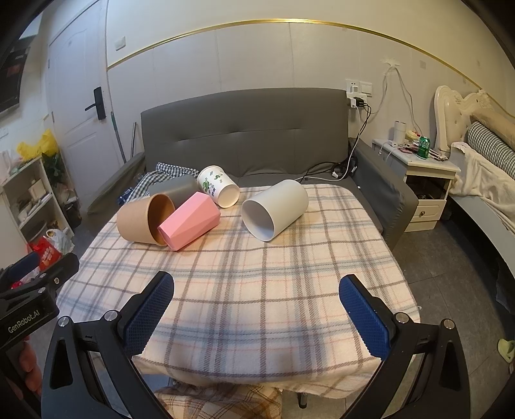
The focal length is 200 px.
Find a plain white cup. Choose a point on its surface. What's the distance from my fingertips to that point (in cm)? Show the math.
Where the fingertips would meet: at (259, 271), depth: about 12.9 cm
Plain white cup: at (274, 209), depth: about 28.0 cm
Forward = object depth - fingertip depth = 28.0 - 12.9 = 15.1 cm
Right of the fingertips: about 2.2 cm
Down from the fingertips: about -4.6 cm
Distance = sqrt(forward^2 + right^2 + down^2) = sqrt(15.1^2 + 2.2^2 + (-4.6)^2) = 15.9 cm
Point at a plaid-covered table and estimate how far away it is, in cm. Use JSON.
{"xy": [257, 284], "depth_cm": 24.7}
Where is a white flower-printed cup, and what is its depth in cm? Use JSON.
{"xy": [217, 185], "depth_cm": 37.7}
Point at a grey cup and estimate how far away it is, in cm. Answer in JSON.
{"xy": [175, 190], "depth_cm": 37.5}
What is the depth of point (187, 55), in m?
0.780
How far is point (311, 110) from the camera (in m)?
0.855
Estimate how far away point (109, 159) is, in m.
1.160
